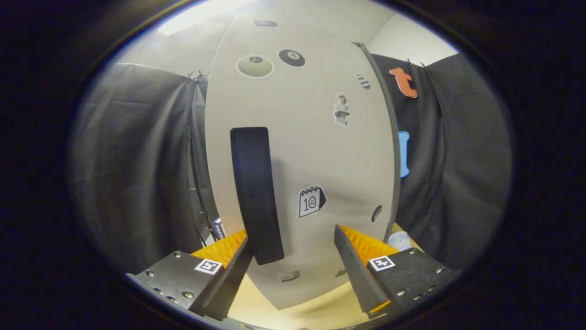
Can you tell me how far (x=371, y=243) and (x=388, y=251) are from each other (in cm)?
2.0

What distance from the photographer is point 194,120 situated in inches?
29.49

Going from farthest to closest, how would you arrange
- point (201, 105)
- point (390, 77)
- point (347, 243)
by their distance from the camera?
point (201, 105) → point (390, 77) → point (347, 243)

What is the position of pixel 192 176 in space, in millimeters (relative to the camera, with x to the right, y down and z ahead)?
(-652, 38, 787)

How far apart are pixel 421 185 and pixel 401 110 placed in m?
0.557

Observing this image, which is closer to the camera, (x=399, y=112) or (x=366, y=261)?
(x=366, y=261)

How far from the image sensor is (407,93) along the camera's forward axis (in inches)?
24.22

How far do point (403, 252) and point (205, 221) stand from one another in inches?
42.17

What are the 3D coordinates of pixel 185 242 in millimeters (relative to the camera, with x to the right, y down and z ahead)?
(-778, 576, 712)

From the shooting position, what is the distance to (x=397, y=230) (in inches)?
27.88

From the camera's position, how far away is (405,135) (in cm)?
67.9

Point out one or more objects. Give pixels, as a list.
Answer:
- light wooden tabletop [293,311]
- pale grey cabinet door [311,151]

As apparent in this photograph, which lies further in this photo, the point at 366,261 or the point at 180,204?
the point at 180,204

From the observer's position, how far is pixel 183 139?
2.442ft

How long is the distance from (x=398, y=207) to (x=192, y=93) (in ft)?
5.403

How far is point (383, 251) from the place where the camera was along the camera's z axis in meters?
0.083

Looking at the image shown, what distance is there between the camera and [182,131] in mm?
735

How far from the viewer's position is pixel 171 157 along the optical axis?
0.683 metres
